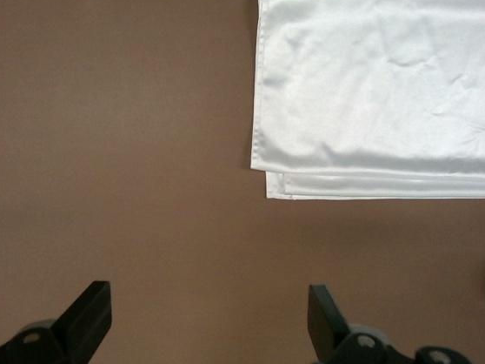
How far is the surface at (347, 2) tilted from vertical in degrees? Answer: 81 degrees
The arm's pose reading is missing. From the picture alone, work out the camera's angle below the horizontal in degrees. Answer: 83 degrees
